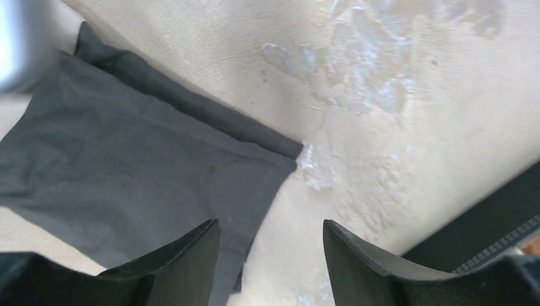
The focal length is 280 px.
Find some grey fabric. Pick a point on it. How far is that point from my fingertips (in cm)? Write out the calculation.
Where the fingertips would meet: pixel (270, 224), depth ≈ 14.6 cm
Grey fabric: pixel (134, 160), depth ≈ 21.4 cm
Forward = object depth − fingertip depth = 21.4 − 14.6 = 6.8 cm
Right of the fingertips ≈ -10.7 cm
Down from the fingertips ≈ -3.2 cm
Distance = √(forward² + right² + down²) = √(6.8² + (-10.7)² + (-3.2)²) = 13.1 cm
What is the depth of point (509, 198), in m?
0.225
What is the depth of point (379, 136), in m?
0.218
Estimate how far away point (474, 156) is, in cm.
22.7
